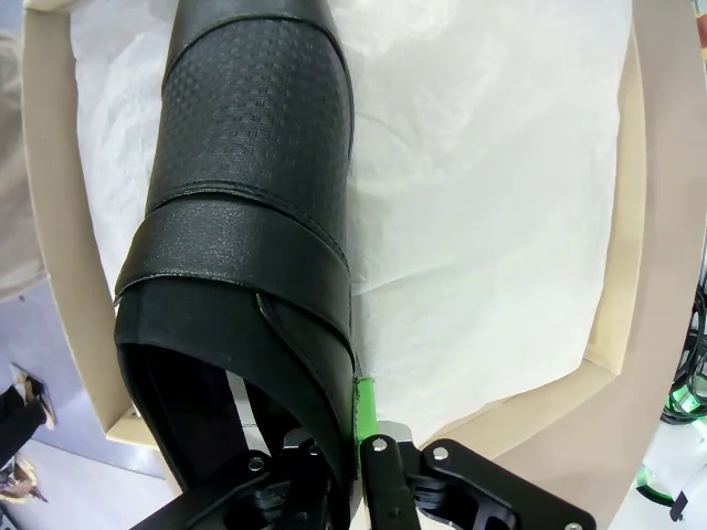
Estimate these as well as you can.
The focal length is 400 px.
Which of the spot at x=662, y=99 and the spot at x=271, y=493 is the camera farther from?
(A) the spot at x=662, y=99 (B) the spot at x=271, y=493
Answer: A
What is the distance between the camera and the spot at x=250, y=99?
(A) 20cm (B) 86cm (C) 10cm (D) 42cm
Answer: C
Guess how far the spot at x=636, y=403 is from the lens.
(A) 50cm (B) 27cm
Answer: B
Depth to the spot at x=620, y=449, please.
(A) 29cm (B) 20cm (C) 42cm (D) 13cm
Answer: A
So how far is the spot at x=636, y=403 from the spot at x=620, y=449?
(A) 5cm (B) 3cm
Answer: A
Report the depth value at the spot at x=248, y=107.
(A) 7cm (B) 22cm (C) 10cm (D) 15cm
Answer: C
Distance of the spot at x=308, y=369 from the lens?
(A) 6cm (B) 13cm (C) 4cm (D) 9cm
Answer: D
